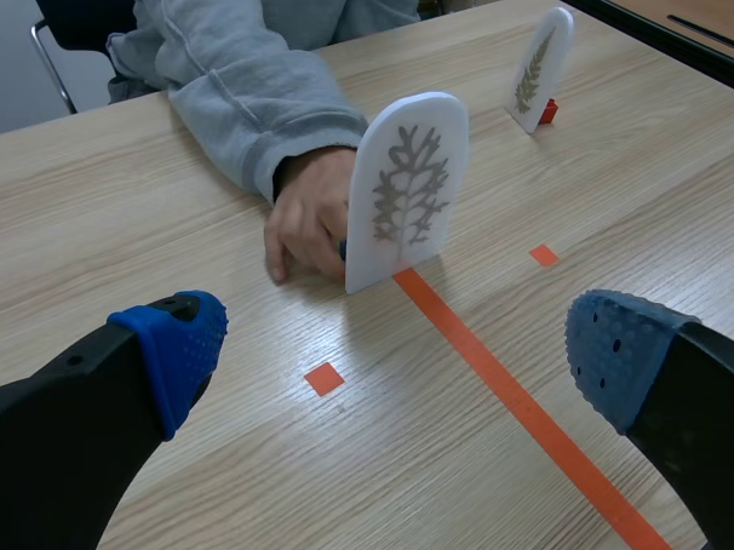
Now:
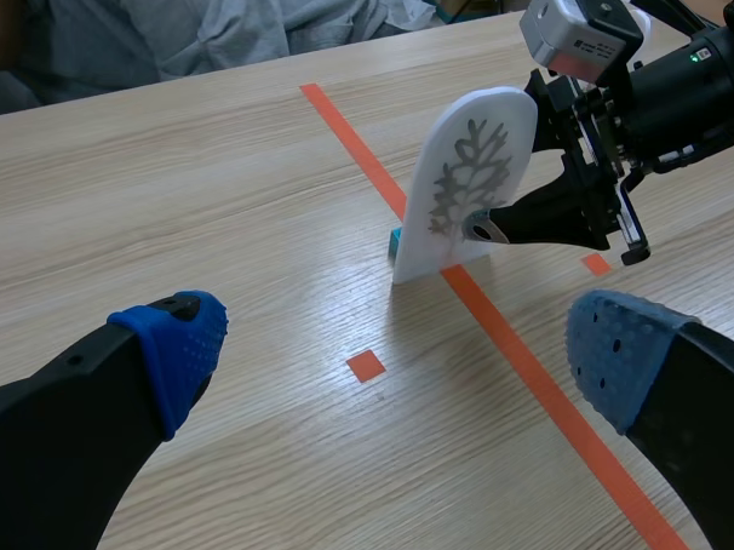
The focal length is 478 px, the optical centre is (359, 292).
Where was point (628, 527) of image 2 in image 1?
[591, 511]
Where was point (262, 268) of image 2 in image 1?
[213, 290]
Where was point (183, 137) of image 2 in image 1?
[123, 163]
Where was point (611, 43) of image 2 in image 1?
moved
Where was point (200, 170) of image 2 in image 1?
[143, 195]
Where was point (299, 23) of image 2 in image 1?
hidden
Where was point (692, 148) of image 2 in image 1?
moved
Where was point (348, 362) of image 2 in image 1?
[306, 377]
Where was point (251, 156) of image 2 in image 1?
[194, 177]
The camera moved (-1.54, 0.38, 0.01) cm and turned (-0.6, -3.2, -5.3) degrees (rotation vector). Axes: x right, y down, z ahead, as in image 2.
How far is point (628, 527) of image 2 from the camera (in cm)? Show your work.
Same point in image 1: (591, 511)
Lens distortion: small
With the camera's turn undone = (591, 511) rotated by (0.6, 3.2, 5.3) degrees = (602, 533)
Parallax in x = 602 − 628 = -26 px
Pixels from centre = 602 − 359 = 243 px
Depth = (focal length × move right − pixels from centre × move ahead) ÷ parallax = (478 × (-1.54) − 243 × 0.01) ÷ (-26) = (-736.12 − 2.43) ÷ (-26) = -738.55 ÷ (-26) = 28.4 cm
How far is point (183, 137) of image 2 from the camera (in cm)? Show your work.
Same point in image 1: (123, 163)
Lens distortion: small
With the camera's turn undone = (123, 163) rotated by (0.6, 3.2, 5.3) degrees = (167, 141)
Parallax in x = 167 − 183 = -16 px
Pixels from centre = 167 − 359 = -192 px
Depth = (focal length × move right − pixels from centre × move ahead) ÷ parallax = (478 × (-1.54) − (-192) × 0.01) ÷ (-16) = (-736.12 − (-1.92)) ÷ (-16) = -734.2 ÷ (-16) = 45.9 cm
